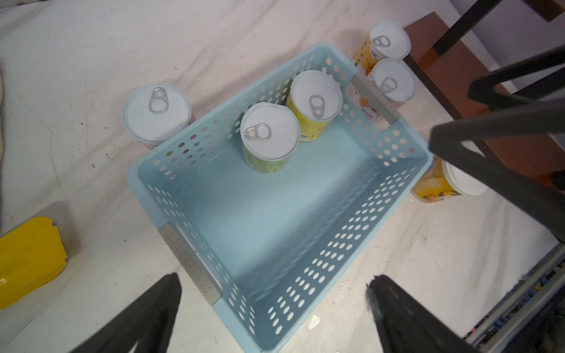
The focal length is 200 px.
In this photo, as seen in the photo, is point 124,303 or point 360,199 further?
point 360,199

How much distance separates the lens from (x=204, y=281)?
174mm

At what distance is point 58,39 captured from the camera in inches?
11.86

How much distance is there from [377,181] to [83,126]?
17.13 inches

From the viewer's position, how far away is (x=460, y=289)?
0.30 m

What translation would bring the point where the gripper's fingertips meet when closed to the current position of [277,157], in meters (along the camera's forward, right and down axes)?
(0.147, -0.001, -0.069)

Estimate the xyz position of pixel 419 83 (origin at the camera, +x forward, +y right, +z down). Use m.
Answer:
(0.402, 0.287, -0.171)

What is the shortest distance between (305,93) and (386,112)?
110 mm

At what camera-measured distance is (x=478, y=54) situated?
0.46 meters

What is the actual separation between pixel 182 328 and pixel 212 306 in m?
0.10

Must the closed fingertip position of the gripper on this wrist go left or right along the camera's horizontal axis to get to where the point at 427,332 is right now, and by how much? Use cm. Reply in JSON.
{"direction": "right", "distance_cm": 4.7}

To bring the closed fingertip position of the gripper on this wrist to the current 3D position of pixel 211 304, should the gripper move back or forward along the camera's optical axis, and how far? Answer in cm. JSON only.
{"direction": "forward", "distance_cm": 7.5}

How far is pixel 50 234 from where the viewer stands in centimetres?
22.1

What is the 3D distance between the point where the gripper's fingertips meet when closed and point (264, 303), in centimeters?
18.1

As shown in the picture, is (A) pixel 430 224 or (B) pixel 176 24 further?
(B) pixel 176 24

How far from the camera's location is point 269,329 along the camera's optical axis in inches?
7.65

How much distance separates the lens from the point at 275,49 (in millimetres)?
364

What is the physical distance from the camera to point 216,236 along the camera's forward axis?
261 millimetres

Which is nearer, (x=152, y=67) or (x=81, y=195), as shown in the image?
(x=81, y=195)

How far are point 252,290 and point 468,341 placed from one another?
321 mm

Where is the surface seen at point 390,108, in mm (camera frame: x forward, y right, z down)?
(262, 149, -81)

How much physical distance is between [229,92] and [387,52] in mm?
266

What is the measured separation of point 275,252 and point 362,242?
11.6 centimetres

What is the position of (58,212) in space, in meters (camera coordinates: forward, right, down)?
(0.243, -0.269, 0.045)

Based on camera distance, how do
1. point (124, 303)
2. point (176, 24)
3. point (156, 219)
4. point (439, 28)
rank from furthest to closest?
point (439, 28) > point (176, 24) > point (124, 303) > point (156, 219)

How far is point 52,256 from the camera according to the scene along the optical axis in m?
0.22

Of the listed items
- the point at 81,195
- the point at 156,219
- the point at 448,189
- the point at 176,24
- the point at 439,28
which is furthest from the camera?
the point at 439,28
